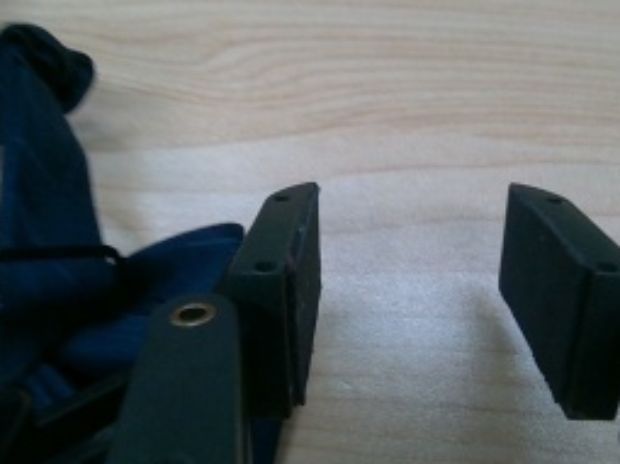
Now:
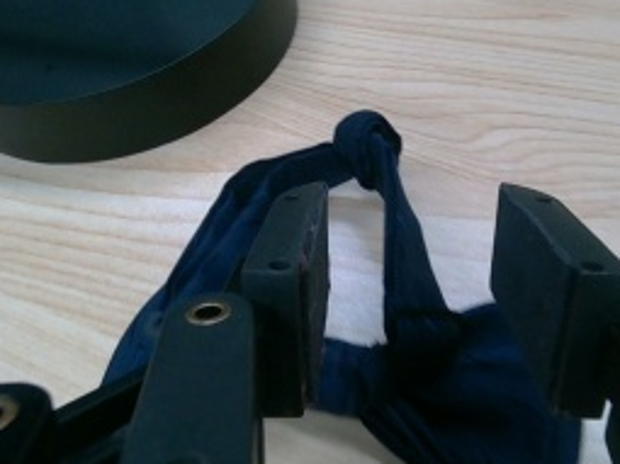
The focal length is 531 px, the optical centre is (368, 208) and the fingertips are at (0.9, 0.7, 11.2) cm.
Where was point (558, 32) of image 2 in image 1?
out of view
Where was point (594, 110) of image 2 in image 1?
[344, 15]
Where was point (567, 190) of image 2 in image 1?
[307, 102]
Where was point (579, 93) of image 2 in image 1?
out of view
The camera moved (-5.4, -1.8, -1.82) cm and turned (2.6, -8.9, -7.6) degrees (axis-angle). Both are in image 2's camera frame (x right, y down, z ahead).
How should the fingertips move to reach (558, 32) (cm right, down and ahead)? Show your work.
Same point in image 1: out of view, so can't triangulate
Estimated depth ~ 21.3 cm
Right of the camera = (x - centre x) * depth / focal length = (558 - 368) * 21.3 / 531 = 7.6 cm
Down from the camera = (y - centre y) * depth / focal length = (32 - 208) * 21.3 / 531 = -7.1 cm
Offset = (right, down, depth) - fingertips = (7.6, -7.1, 21.3) - (0.9, 0.7, 11.2) = (6.7, -7.8, 10.1) cm
If I closed now, would that point be between the fingertips? no
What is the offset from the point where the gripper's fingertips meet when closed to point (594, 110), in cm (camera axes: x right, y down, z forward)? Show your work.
Same point in image 1: (344, 15)
Lens distortion: small
Without the rotation = (344, 15) rotated by (-2.6, 8.9, 7.6) degrees = (450, 44)
Disparity in x = 450 - 594 = -144 px
Pixels from centre = 450 - 368 = 82 px
Depth = (focal length * move right - pixels from centre * move ahead) / disparity = (531 * (-5.4) - 82 * (-1.82)) / (-144) = (-2867.4 - (-149.24)) / (-144) = -2718.16 / (-144) = 18.9 cm
Right of the camera = (x - centre x) * depth / focal length = (594 - 368) * 18.9 / 531 = 8.0 cm
Down from the camera = (y - centre y) * depth / focal length = (110 - 208) * 18.9 / 531 = -3.5 cm
Offset = (right, down, depth) - fingertips = (8.0, -3.5, 18.9) - (0.9, 0.7, 11.2) = (7.1, -4.2, 7.7) cm
If I closed now, would that point be between the fingertips? no
